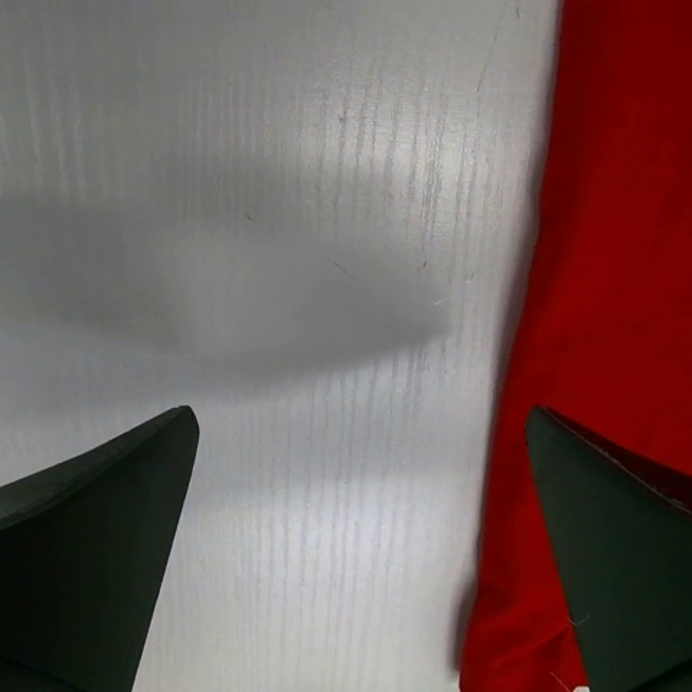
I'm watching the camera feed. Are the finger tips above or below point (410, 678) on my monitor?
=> The finger tips appear above point (410, 678) in the photo.
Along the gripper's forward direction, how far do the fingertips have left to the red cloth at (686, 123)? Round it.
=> Something like 7 centimeters.
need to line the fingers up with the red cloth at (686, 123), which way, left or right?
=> Easy: right.
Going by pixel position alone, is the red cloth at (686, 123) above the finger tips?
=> Yes.
